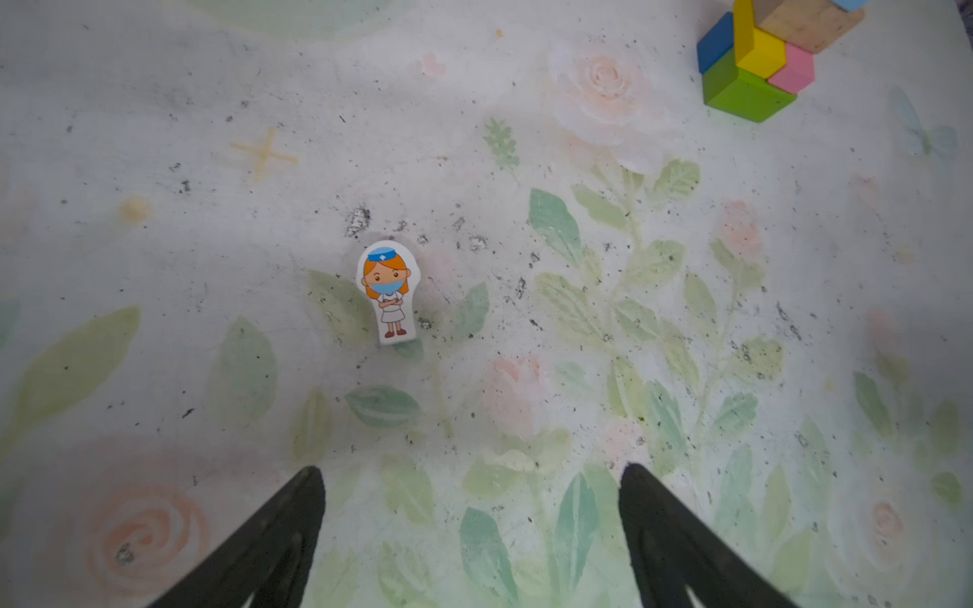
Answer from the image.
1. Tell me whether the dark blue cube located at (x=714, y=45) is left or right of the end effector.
right
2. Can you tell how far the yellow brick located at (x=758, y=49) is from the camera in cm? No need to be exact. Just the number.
25
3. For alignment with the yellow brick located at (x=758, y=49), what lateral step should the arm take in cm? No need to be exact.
right by 21
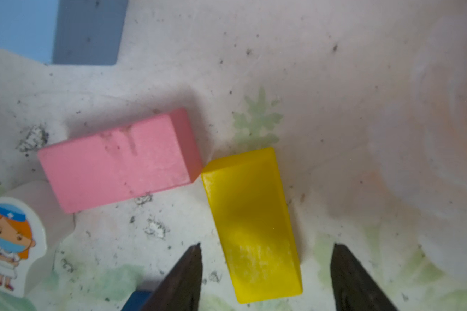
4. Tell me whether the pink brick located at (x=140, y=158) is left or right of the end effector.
left
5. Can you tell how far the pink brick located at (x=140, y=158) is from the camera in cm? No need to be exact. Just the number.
10
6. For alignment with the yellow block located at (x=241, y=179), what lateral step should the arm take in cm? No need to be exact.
left by 1
